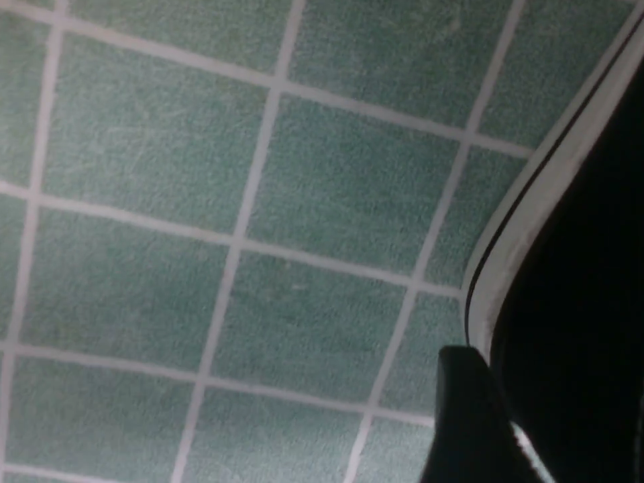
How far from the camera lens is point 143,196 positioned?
0.147m

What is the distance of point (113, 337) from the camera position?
0.519 feet

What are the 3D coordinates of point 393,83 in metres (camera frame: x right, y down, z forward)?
(0.017, -0.037, 0.142)

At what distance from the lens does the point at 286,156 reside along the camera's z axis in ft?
0.479

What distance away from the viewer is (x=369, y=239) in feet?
0.507

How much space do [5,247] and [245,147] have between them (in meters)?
0.063

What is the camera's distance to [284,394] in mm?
168

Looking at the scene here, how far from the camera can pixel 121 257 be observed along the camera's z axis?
0.496ft

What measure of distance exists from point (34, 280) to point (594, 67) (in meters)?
0.144

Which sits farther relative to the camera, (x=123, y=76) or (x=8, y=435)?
(x=8, y=435)

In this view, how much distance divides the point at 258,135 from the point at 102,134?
35 millimetres

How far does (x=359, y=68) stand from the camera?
0.140 m

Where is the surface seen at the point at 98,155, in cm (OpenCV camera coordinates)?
(-5.2, -2.0, 14.2)

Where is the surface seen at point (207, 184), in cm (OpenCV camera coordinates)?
(-2.7, -1.4, 14.7)

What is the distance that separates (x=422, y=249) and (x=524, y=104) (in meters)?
0.043

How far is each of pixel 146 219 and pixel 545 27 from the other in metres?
0.104

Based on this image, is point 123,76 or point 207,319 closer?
point 123,76

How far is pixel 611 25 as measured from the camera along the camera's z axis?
0.141 metres

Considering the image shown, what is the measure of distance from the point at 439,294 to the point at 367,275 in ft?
0.067

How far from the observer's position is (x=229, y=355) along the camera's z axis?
0.163 meters
